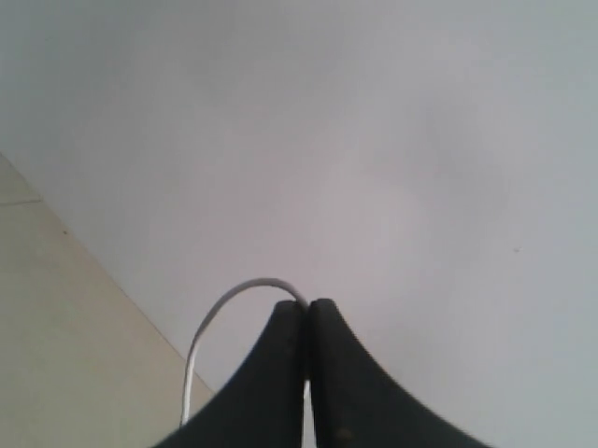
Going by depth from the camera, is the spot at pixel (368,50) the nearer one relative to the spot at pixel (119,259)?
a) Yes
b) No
a)
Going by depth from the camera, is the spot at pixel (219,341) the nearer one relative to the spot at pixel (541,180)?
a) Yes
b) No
b)
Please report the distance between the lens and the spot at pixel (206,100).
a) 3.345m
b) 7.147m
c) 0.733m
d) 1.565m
c)
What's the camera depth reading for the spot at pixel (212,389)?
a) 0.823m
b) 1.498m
a)
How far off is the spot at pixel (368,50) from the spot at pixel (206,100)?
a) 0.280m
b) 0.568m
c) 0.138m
a)
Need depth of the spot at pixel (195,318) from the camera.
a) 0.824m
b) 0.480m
a)
